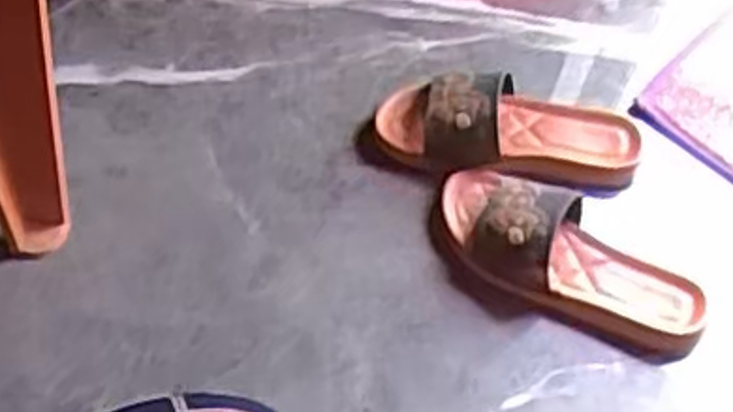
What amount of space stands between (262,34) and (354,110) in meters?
0.12

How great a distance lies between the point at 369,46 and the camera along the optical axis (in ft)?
3.37

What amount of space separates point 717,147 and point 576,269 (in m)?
0.20

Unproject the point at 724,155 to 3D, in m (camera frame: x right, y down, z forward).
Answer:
(0.311, -0.044, 1.018)

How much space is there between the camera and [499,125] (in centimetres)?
96.6

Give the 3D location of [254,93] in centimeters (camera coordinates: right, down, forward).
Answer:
(-9.9, -10.0, 100.6)

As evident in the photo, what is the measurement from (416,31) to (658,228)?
288mm

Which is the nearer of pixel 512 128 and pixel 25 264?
pixel 25 264

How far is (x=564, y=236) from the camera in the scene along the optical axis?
0.92 m

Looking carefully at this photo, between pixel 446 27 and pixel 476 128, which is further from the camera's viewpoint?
pixel 446 27

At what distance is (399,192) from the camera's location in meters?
0.95

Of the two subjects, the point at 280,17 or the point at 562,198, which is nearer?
the point at 562,198

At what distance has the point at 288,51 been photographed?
1025 mm

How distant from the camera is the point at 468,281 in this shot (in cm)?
91.2

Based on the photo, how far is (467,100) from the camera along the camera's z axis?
3.096 feet

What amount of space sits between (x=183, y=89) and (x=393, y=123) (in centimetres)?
19.1

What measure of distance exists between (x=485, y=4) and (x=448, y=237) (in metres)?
0.27

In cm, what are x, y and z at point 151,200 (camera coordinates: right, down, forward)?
(-17.9, -0.5, 94.1)

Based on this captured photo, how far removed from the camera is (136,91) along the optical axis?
1.00 m

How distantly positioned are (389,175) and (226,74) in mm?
173

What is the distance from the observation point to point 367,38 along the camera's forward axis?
103.7 cm
